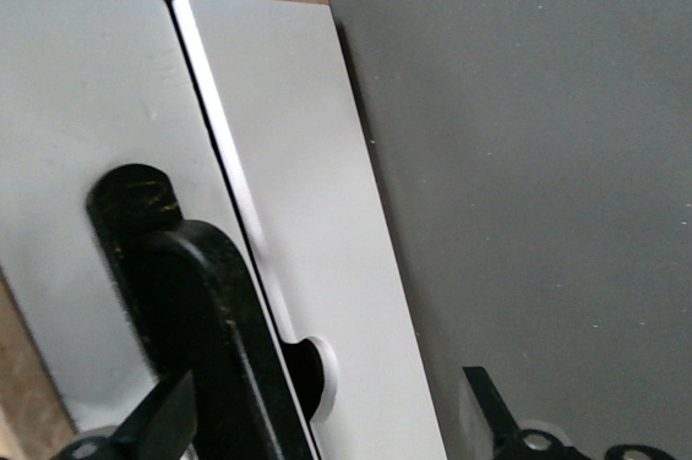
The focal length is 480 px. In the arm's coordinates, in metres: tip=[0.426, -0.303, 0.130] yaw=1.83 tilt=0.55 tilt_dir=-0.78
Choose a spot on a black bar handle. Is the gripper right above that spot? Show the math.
Black bar handle: pixel (214, 328)
Spot straight below the gripper: (329, 401)
Offset right in the picture ≈ -0.030 m
Offset up in the picture ≈ 0.032 m
Picture right, in the arm's axes = (cos(yaw), sin(yaw)) = (cos(1.83), sin(1.83)) = (-0.256, 0.967)
Picture up, in the arm's axes = (-sin(yaw), cos(yaw)) = (-0.967, -0.256)
Move = offset right · picture right + offset up · picture up = -0.030 · (-0.256, 0.967) + 0.032 · (-0.967, -0.256) = (-0.023, -0.037) m
Target = tip + move = (0.426, -0.303) + (-0.023, -0.037) = (0.403, -0.340) m
Length of the move = √((-0.023)² + (-0.037)²) = 0.044 m
Lined up (within 0.02 m)? 0.044 ≥ 0.02, so no
